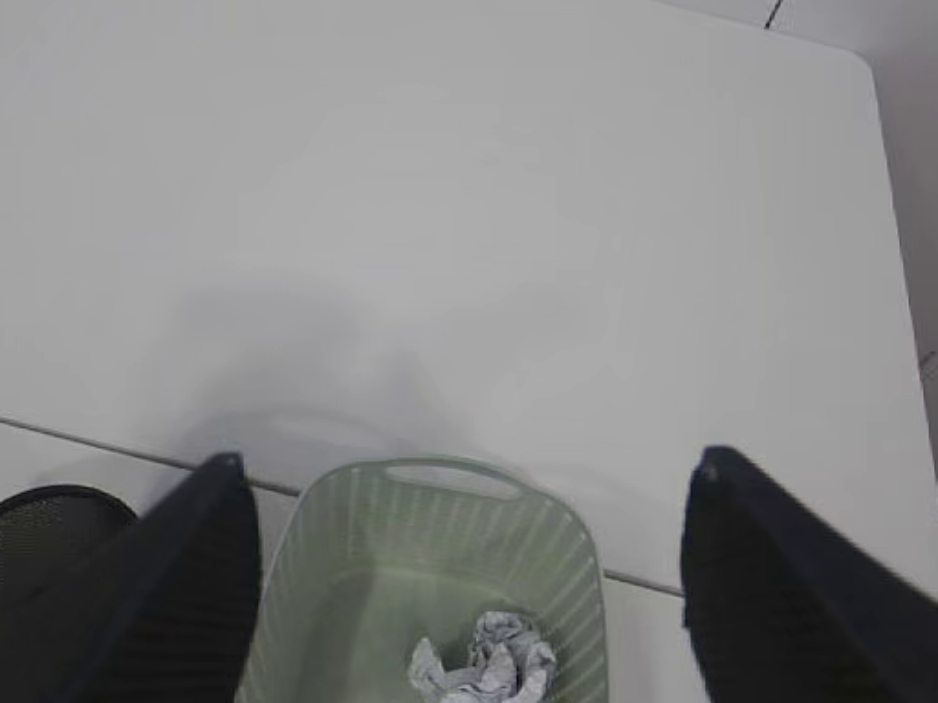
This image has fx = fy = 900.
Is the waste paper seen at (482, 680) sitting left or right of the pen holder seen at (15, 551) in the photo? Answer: Right.
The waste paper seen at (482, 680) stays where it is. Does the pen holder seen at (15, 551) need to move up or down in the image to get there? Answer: Down.
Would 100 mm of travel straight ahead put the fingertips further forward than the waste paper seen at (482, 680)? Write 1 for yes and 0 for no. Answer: 0
